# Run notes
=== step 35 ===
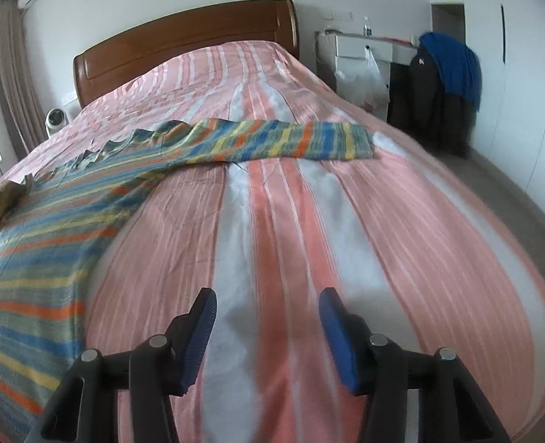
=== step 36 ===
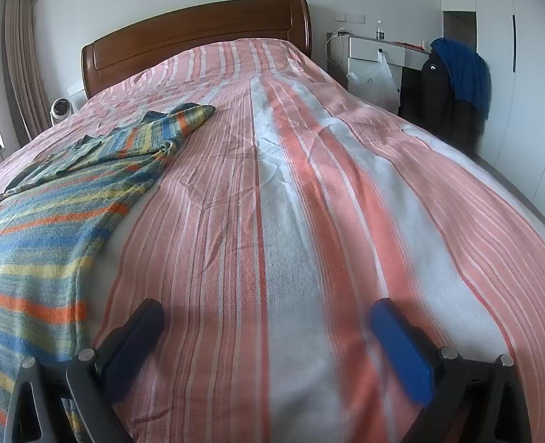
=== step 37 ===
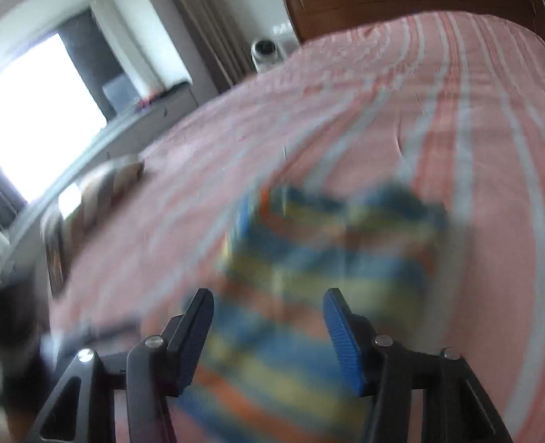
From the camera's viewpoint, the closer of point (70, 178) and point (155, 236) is point (155, 236).
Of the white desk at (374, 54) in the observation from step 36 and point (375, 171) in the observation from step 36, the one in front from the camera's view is point (375, 171) in the observation from step 36.
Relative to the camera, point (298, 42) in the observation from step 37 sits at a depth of 57.6 in.
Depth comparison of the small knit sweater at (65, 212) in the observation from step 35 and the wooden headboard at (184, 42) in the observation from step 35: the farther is the wooden headboard.
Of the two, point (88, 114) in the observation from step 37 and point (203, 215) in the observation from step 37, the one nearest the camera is point (203, 215) in the observation from step 37.
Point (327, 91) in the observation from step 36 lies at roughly 17.0 in from the camera.
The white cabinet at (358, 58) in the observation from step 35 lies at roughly 49.1 in from the camera.
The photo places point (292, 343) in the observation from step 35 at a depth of 4.5 in.
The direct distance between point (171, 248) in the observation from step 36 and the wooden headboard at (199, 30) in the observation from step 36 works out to 73.8 in.
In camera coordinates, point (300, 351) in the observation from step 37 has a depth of 6.5 in.
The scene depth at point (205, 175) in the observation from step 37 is 17.3 in.
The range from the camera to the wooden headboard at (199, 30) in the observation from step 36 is 51.0 in.
